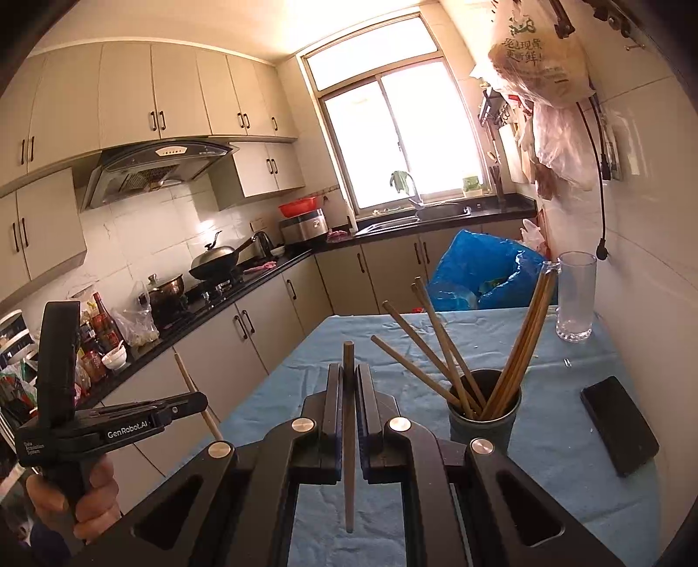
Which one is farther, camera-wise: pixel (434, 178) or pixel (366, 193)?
pixel (366, 193)

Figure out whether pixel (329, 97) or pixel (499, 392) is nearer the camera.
pixel (499, 392)

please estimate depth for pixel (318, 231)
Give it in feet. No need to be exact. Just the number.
6

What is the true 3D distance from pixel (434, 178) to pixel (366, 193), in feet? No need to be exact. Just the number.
2

